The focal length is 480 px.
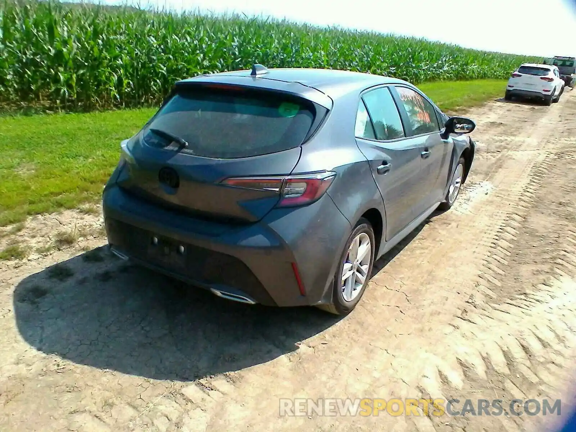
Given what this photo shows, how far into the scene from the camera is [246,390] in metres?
2.81

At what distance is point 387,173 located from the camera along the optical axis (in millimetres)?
3756

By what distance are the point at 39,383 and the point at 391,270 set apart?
2.95 m

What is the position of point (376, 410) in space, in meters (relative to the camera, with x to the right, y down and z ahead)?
(0.51, 1.12, 2.75)

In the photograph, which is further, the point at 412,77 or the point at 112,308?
the point at 412,77

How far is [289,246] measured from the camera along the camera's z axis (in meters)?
2.88

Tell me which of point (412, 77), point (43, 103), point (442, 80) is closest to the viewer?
point (43, 103)

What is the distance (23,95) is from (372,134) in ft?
27.7

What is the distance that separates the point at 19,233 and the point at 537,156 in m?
8.86

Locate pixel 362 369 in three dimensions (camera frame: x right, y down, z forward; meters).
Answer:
(0.48, 0.99, 3.06)

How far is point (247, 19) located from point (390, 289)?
43.7 feet

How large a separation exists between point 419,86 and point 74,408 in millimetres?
20828

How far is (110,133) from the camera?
7.80 metres

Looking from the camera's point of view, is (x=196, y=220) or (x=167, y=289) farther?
(x=167, y=289)

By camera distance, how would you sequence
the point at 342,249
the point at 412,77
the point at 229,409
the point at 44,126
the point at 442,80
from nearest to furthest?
the point at 229,409 → the point at 342,249 → the point at 44,126 → the point at 412,77 → the point at 442,80

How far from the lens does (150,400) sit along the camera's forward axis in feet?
8.74

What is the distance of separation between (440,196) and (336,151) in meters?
2.50

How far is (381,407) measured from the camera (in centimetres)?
278

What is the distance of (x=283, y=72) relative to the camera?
397 centimetres

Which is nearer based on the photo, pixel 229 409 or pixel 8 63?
pixel 229 409

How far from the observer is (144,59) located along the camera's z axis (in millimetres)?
10562

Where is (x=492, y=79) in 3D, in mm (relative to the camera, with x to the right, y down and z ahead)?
(14597, -9719, 34031)

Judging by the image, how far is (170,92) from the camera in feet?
12.1
